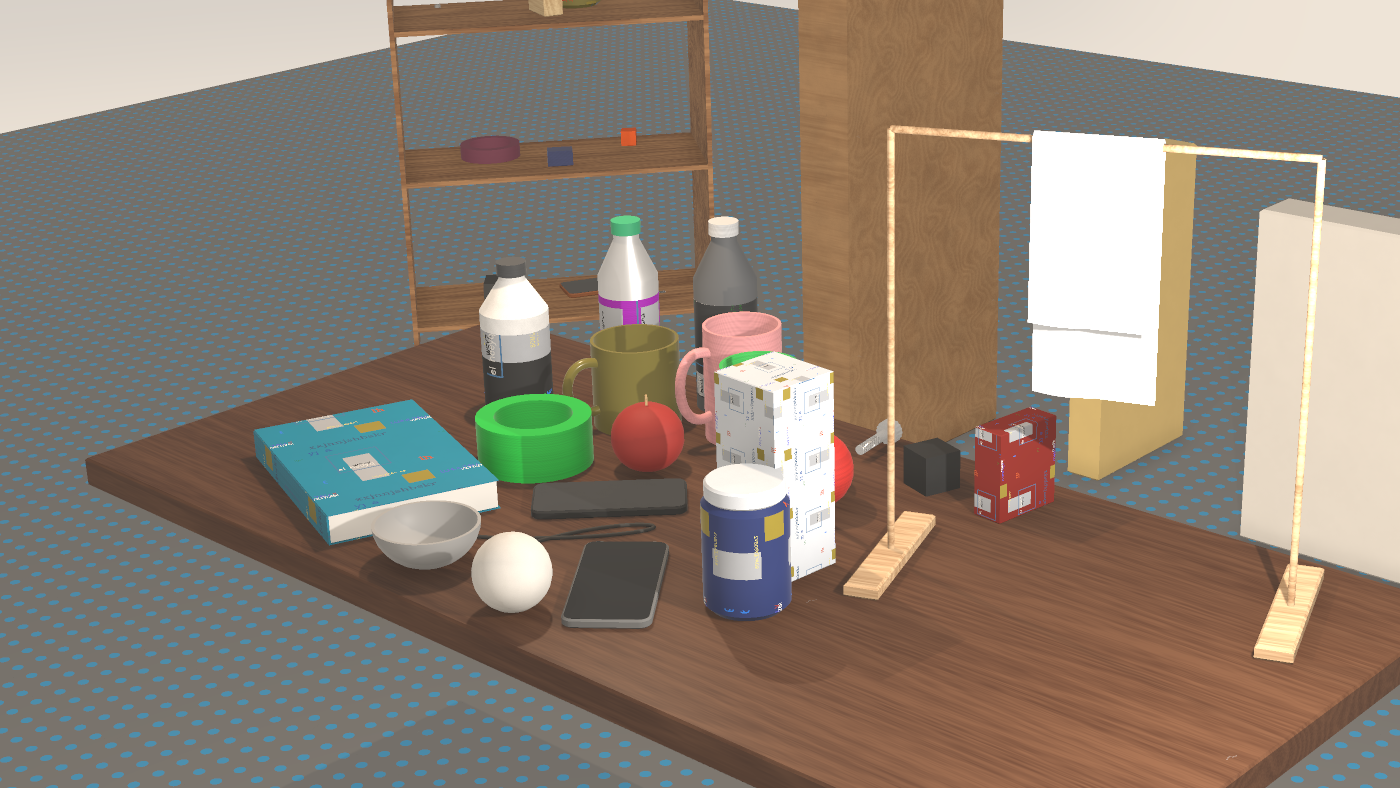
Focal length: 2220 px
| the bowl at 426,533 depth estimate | 6.5 feet. |
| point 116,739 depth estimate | 10.1 feet. |
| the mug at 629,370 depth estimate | 7.1 feet. |
